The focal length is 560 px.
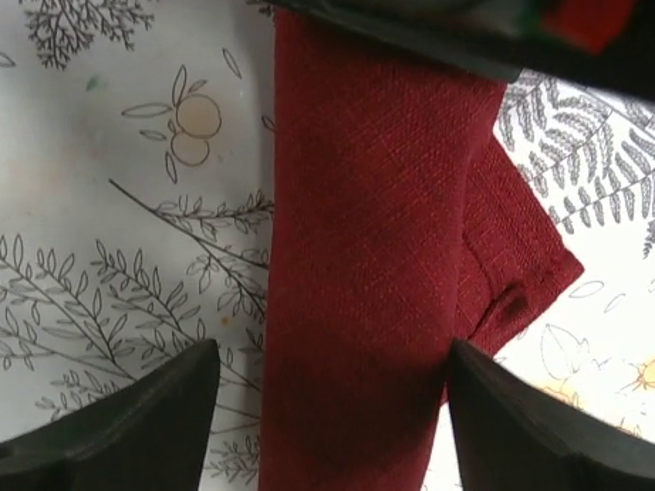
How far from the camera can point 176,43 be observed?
0.123 metres

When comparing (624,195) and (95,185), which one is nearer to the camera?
(95,185)

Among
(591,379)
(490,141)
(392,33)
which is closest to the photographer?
(392,33)

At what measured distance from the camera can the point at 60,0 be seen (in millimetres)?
116

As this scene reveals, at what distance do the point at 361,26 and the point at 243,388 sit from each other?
10.5cm

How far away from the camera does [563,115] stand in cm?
15.2

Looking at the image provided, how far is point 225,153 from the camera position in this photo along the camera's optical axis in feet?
0.440

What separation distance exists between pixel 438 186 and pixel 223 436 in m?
0.098

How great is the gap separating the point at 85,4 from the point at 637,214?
0.159 metres

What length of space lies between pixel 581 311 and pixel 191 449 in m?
0.130

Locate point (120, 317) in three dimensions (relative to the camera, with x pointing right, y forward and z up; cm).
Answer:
(-5.3, 14.3, -1.8)

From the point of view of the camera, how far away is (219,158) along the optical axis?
5.29 inches

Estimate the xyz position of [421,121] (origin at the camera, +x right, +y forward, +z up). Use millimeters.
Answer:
(19, 115, 25)

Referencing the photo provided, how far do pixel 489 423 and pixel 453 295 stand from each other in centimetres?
3.7

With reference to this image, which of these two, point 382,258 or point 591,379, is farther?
point 591,379

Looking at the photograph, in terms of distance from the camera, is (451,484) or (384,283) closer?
(384,283)

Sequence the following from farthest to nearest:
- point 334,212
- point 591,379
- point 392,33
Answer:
point 591,379
point 334,212
point 392,33

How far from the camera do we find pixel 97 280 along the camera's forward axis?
0.452 feet

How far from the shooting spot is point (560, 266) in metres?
0.165

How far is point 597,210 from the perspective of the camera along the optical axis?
16.6 cm

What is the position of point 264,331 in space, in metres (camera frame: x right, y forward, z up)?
(-0.017, 0.154, -0.024)

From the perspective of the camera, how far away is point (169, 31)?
122 mm

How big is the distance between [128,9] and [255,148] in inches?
1.54
